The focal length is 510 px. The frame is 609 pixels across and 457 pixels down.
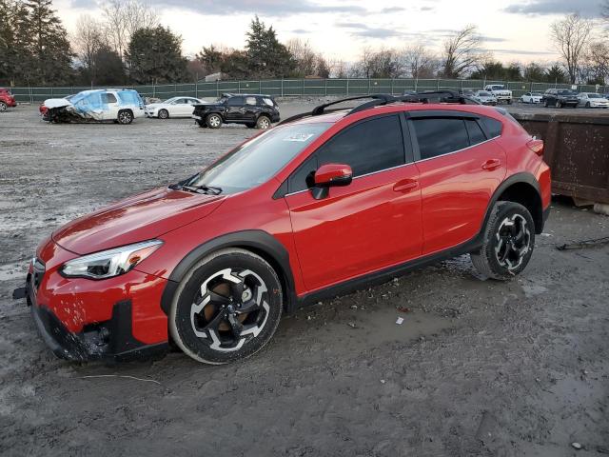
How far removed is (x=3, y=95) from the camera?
126 ft

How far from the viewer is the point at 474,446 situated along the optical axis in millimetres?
2539

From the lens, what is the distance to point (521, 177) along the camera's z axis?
4.64 meters

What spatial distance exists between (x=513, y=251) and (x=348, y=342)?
2.06 m

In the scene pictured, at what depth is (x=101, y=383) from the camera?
3.12 m

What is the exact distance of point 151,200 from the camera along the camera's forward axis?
387 cm

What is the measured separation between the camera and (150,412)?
2.83 meters

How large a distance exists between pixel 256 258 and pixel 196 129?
22.4 metres

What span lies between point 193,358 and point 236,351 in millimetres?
275

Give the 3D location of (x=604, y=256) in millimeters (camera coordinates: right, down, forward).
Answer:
(3248, 304, 5531)

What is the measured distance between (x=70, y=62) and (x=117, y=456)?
74.2m

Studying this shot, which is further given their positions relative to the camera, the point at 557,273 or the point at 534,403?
the point at 557,273

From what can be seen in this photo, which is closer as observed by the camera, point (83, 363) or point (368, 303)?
point (83, 363)

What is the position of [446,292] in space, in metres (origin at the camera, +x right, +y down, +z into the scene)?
(1.27, 0.57, 4.57)

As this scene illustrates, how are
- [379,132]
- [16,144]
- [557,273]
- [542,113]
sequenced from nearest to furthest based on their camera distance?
[379,132] → [557,273] → [542,113] → [16,144]

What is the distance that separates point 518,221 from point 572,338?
1352 mm

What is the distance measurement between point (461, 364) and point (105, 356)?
220cm

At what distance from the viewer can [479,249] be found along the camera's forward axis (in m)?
4.58

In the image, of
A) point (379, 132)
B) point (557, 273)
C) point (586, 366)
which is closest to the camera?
point (586, 366)

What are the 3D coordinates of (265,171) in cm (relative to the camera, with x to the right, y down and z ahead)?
(-29, -41, 369)

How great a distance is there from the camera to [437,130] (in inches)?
169

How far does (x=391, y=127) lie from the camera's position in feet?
13.4
